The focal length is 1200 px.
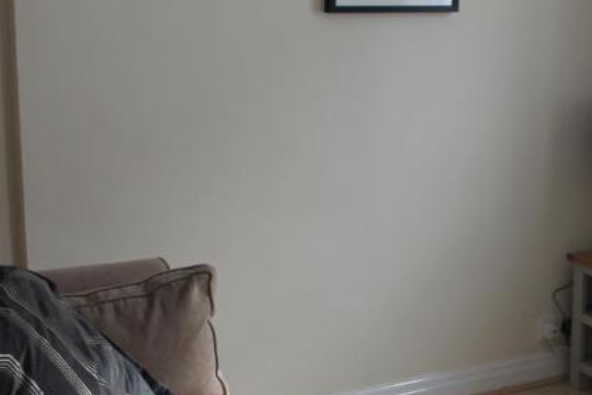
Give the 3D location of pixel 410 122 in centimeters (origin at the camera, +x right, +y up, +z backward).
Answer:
(38, 25, -400)

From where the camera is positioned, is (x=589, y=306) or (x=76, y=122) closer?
(x=76, y=122)

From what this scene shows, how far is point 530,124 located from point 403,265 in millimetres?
687

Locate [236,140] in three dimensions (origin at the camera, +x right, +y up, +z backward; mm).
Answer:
(-181, 175, -3752)

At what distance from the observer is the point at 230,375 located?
153 inches

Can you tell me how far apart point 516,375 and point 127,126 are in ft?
5.69

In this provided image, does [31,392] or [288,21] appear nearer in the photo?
[31,392]

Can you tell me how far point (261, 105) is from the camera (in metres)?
3.77

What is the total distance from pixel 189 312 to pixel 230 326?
84cm

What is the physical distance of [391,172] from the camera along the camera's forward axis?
158 inches

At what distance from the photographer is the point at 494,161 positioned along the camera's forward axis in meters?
4.17

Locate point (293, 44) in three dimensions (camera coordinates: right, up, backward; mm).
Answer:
(-4, 476, -3774)

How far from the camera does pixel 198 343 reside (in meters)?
3.05

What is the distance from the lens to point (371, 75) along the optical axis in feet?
12.8

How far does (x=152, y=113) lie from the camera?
3.62 meters

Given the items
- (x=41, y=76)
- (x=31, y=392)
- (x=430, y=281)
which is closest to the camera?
(x=31, y=392)

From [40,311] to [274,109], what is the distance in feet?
4.31

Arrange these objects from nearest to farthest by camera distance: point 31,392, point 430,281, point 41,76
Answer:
point 31,392 → point 41,76 → point 430,281

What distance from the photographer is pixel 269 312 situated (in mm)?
3913

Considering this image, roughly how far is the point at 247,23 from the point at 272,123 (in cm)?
32

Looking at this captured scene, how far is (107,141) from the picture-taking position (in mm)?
3581

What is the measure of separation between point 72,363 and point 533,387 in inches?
89.8
